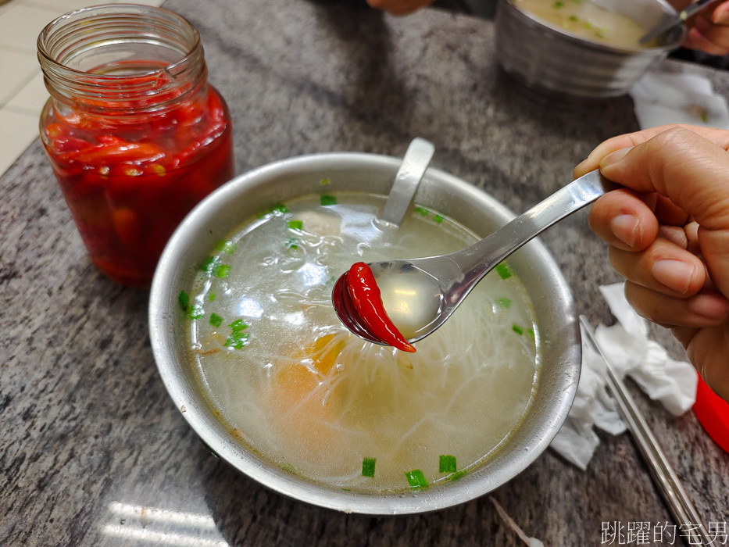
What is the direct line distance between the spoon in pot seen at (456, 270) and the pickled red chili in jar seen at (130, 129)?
143 millimetres.
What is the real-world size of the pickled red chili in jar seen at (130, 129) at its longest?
116 millimetres.
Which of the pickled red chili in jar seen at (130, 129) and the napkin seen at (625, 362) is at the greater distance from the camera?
The napkin.
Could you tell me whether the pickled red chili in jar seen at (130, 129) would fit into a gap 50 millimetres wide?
No.
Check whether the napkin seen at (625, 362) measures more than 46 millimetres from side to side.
Yes.
